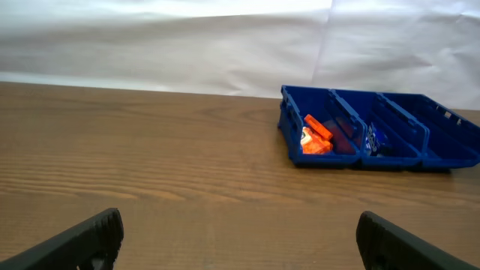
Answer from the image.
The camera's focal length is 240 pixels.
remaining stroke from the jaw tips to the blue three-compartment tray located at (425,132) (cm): 28
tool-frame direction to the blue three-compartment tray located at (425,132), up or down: down
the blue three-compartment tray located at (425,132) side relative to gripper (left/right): right
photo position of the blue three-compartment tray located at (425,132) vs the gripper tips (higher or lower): higher
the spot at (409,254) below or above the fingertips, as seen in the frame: below
